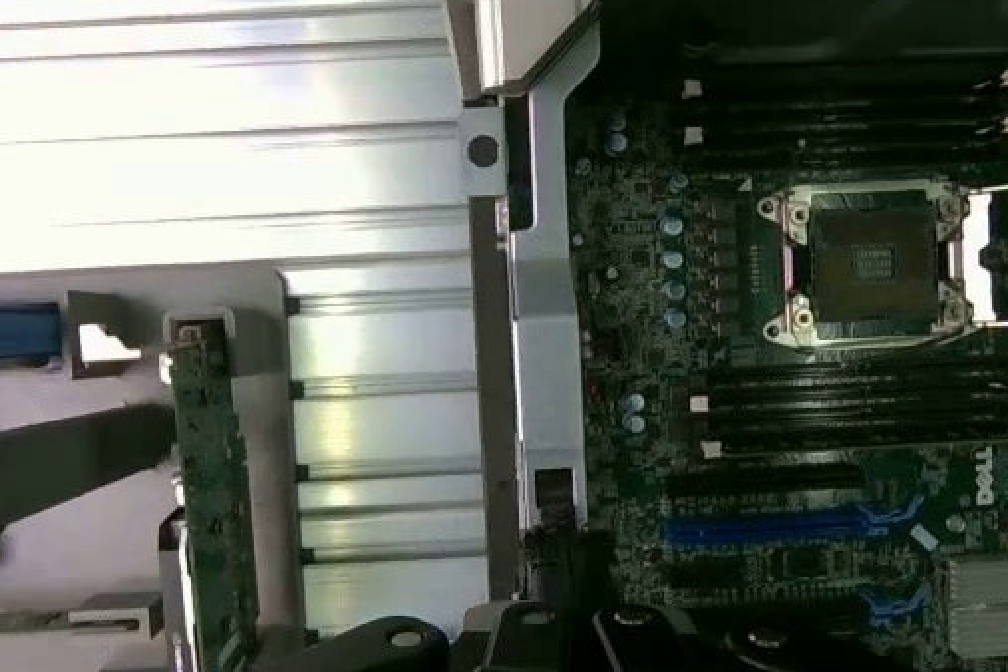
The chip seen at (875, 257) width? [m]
Approx. 0.057 meters.
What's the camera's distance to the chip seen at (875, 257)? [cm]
Approx. 35.4 centimeters.
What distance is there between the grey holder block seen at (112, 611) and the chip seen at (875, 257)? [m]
Approx. 0.375 meters.
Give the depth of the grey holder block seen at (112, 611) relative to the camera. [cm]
Approx. 34.2 centimeters.
